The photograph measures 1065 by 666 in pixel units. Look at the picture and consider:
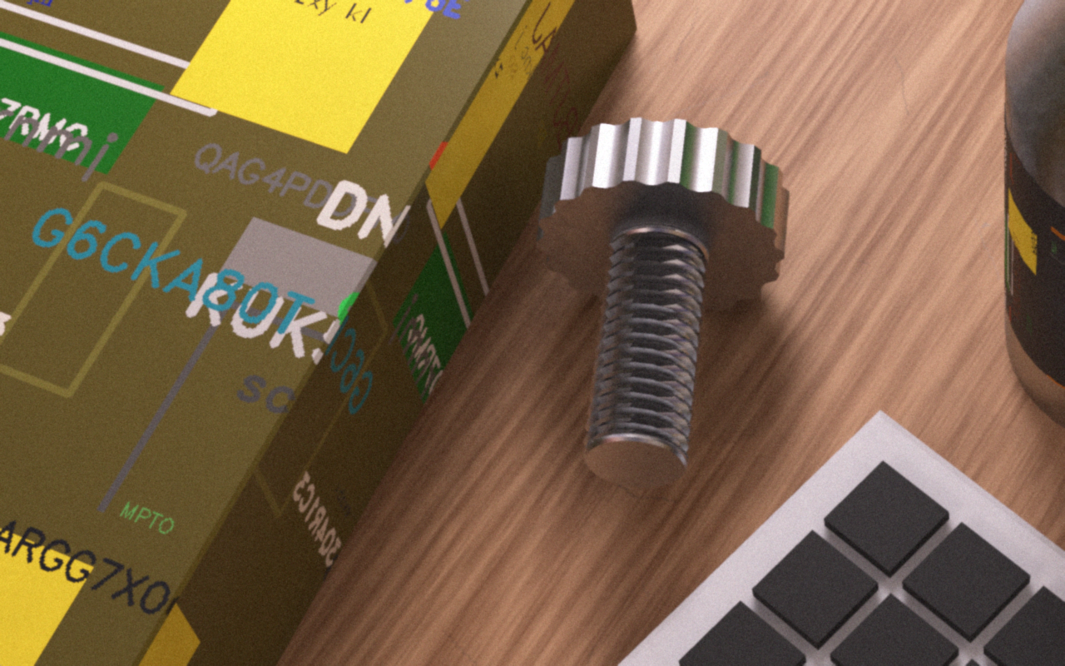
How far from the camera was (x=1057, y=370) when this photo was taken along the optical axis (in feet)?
1.590

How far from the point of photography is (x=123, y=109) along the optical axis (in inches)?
20.03

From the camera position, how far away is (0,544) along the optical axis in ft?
1.517

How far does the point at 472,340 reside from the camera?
0.531 m

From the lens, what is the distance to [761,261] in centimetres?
50.6

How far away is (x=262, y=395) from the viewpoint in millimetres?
470

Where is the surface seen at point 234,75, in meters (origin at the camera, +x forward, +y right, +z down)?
(0.509, -0.058, -0.050)

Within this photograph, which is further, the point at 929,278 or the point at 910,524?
the point at 929,278

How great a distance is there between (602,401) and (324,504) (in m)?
0.057

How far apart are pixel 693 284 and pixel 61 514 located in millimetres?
125

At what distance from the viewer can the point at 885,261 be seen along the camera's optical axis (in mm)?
526

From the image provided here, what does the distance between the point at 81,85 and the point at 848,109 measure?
157 millimetres

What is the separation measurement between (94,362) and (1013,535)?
170 millimetres

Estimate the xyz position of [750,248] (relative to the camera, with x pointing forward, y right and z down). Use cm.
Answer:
(50.2, 4.2, -1.6)

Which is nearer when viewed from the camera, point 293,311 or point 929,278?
point 293,311

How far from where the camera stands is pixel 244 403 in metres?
0.470

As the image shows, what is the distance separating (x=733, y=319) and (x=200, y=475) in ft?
0.391

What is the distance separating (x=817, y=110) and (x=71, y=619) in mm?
193

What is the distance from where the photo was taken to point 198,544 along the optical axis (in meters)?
0.456

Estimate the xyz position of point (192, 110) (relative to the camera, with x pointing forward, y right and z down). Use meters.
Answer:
(0.506, -0.065, -0.043)
